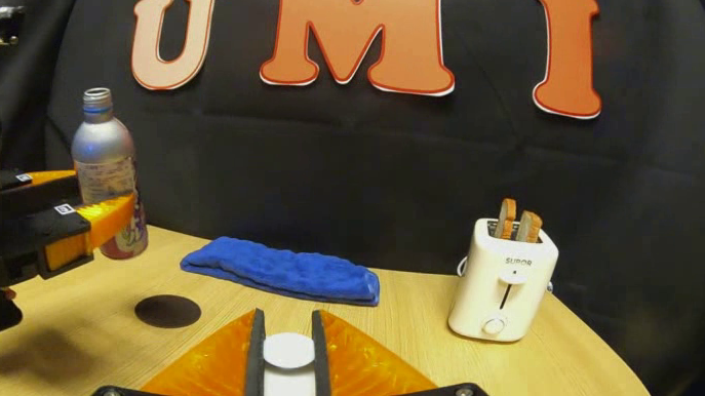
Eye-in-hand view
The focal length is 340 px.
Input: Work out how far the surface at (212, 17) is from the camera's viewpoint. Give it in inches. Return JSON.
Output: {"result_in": 23.3}
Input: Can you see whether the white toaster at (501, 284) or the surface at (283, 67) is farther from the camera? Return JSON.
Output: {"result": "surface at (283, 67)"}
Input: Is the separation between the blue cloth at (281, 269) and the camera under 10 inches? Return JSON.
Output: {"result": false}
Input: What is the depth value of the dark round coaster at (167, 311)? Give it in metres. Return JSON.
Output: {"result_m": 0.394}
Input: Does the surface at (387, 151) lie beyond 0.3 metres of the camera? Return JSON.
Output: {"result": true}
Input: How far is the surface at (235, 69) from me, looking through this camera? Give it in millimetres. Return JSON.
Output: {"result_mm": 608}
